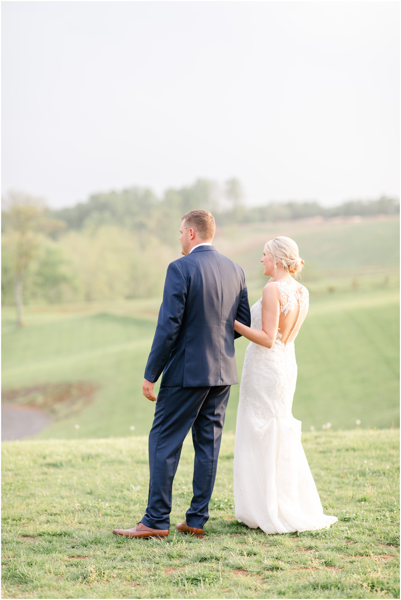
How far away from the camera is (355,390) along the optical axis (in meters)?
43.0

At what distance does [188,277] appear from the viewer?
709 centimetres

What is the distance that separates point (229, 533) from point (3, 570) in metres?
1.80

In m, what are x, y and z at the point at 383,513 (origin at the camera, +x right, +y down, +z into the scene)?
(1.43, 1.67, 7.92)

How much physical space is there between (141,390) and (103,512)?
39.2 meters

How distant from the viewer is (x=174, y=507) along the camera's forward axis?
8609mm

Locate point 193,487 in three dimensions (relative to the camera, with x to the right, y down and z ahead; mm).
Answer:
(-48, 1378, 7437)

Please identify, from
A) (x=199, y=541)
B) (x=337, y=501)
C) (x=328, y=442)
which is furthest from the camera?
(x=328, y=442)

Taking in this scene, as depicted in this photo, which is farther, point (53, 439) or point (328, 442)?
point (53, 439)

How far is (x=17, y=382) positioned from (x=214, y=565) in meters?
48.6

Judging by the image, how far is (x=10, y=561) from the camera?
20.9 feet

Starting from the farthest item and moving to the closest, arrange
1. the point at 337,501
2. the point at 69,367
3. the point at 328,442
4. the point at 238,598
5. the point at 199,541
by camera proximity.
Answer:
the point at 69,367, the point at 328,442, the point at 337,501, the point at 199,541, the point at 238,598

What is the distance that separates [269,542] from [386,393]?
35.0 m

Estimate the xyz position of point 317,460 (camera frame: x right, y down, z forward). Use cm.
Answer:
(130, 179, 1125)

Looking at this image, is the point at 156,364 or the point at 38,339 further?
the point at 38,339

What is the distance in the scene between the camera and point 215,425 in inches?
296

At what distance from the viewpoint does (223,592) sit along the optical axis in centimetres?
539

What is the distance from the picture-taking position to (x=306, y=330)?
57.7 meters

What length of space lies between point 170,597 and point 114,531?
6.55 ft

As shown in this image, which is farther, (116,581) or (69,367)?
(69,367)

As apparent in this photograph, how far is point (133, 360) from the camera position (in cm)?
5334

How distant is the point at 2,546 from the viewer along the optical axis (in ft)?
22.7

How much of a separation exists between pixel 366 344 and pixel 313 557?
4791 centimetres
